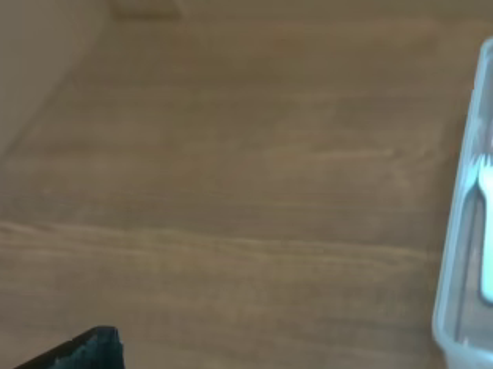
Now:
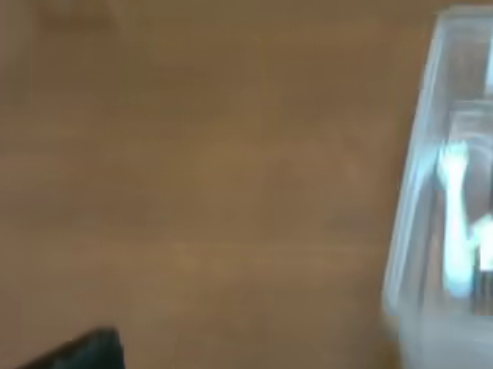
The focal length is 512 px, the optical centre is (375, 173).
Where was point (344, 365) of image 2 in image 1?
[396, 364]
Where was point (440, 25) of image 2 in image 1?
[485, 51]
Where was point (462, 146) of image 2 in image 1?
out of view
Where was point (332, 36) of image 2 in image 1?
[381, 43]
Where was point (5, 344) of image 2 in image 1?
[122, 333]
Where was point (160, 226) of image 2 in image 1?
[238, 233]
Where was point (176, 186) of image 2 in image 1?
[248, 195]
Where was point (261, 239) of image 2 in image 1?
[324, 248]
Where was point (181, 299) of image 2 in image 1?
[259, 300]
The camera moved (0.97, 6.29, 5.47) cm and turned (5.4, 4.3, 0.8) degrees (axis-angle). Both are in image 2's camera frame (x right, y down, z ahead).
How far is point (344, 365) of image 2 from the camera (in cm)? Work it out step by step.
In image 1: (396, 364)
Lens distortion: small
Without the rotation = (396, 364) rotated by (-5.4, -4.3, -0.8) degrees = (361, 421)
Disparity in y = 421 - 365 = 56 px
Pixels from centre = 421 - 173 = 248 px
Depth = (focal length * move down - pixels from centre * move ahead) / disparity = (512 * 6.29 - 248 * 5.47) / 56 = (3220.48 - 1356.56) / 56 = 1863.92 / 56 = 33.3 cm
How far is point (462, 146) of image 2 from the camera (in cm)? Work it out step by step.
In image 1: out of view, so can't triangulate
Estimated depth ~ 45.7 cm
